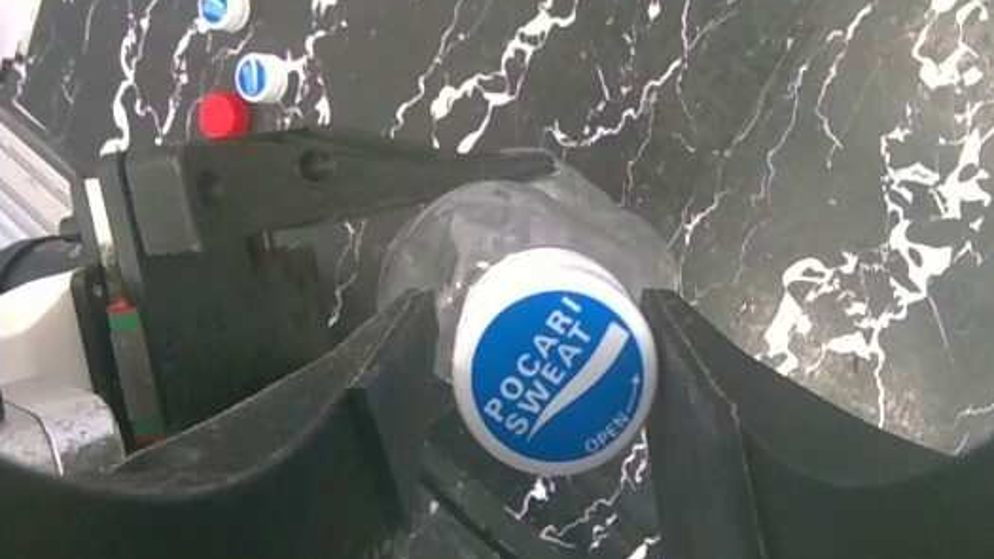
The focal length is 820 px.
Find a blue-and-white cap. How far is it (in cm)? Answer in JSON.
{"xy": [553, 360], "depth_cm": 11.4}
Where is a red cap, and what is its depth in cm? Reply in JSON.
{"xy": [224, 114], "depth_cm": 52.5}
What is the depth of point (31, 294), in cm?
15.9
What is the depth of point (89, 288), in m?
0.17
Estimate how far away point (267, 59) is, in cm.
51.1
